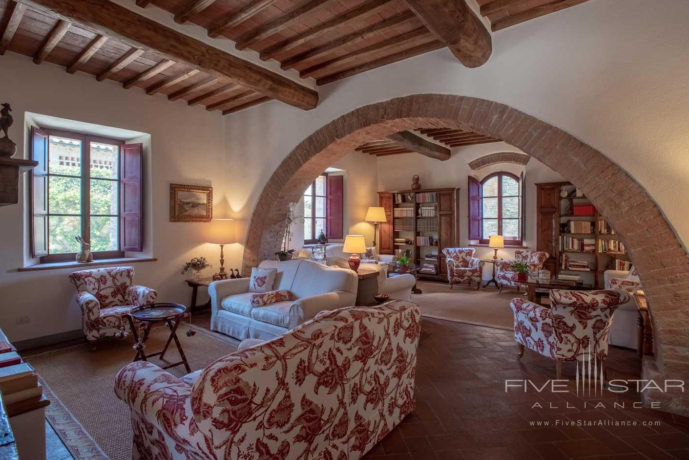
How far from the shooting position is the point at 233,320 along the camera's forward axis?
4.34 metres

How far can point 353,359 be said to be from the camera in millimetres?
1956

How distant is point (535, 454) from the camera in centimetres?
228

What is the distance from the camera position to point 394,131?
459 centimetres

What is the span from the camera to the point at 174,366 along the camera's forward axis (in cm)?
340

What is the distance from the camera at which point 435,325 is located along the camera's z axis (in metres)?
4.98

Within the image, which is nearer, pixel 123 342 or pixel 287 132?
pixel 123 342

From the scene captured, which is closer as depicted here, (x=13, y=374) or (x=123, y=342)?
(x=13, y=374)

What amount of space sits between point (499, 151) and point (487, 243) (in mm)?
2077

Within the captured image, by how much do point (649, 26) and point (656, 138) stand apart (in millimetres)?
875

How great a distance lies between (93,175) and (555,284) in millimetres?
6425

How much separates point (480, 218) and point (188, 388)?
7901 mm

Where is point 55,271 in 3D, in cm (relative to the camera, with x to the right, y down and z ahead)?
(-342, 49, 422)

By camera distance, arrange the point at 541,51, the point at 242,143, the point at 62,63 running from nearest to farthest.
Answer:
the point at 541,51, the point at 62,63, the point at 242,143

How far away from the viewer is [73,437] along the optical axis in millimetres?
2422

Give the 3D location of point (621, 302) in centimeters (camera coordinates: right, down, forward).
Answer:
(232, 61, 307)

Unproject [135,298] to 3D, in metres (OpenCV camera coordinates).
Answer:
(-2.52, 0.82, 4.29)

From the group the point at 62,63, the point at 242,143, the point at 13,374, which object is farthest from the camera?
the point at 242,143

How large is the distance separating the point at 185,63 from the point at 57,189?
8.45ft

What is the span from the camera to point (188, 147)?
216 inches

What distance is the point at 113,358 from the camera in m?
3.75

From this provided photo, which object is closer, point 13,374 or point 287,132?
point 13,374

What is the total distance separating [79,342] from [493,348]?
4.80 m
